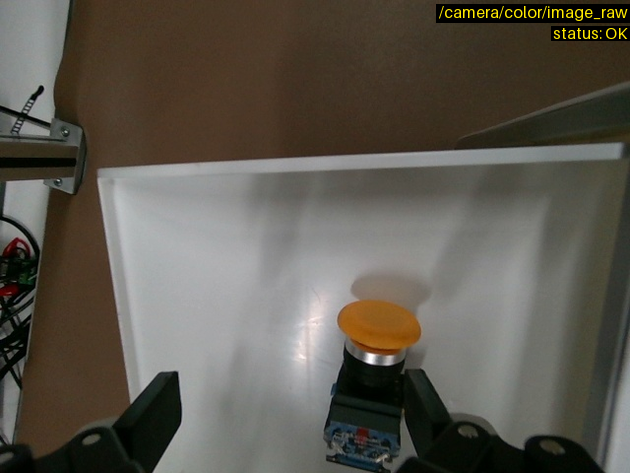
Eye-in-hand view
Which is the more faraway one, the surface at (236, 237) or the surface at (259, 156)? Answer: The surface at (259, 156)
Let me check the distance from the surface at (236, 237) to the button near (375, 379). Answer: Approx. 10.2 centimeters
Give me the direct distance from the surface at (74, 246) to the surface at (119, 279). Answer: Approx. 30.9 centimeters
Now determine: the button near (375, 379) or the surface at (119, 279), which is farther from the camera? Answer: The surface at (119, 279)
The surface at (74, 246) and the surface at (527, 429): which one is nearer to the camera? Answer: The surface at (527, 429)
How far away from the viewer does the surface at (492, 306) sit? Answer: Approx. 18.8 centimeters
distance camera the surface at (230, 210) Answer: Approx. 20.5 centimeters
